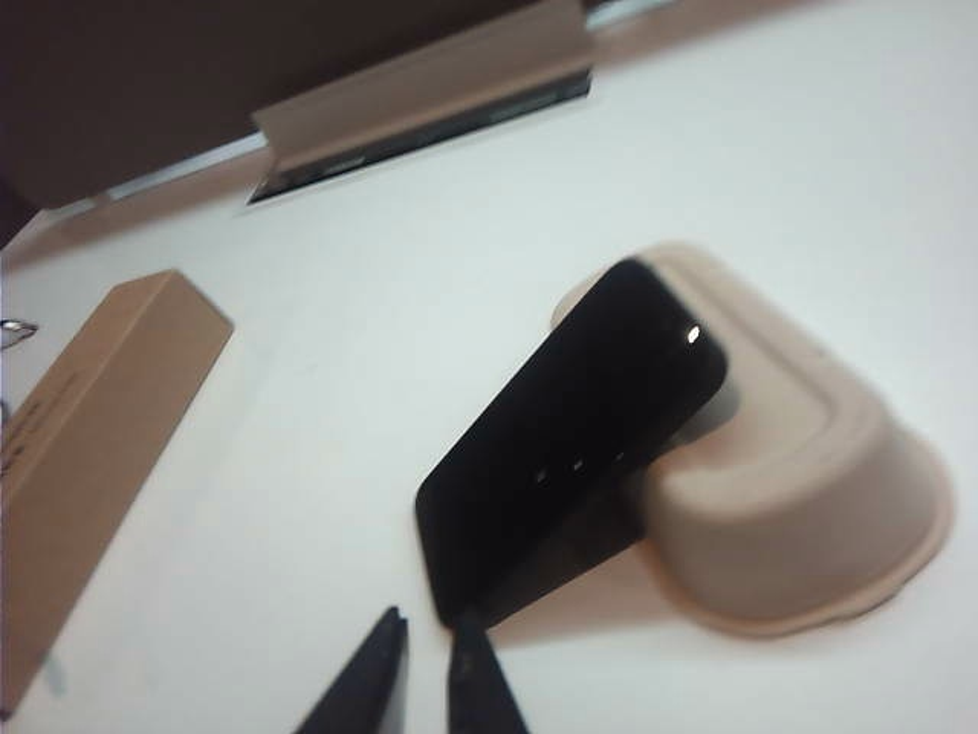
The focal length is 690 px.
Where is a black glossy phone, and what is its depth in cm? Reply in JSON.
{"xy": [521, 508], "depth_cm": 27.5}
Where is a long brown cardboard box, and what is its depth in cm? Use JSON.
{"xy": [83, 442], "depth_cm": 42.8}
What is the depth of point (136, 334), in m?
0.473
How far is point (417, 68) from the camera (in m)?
0.684
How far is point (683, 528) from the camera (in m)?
0.240
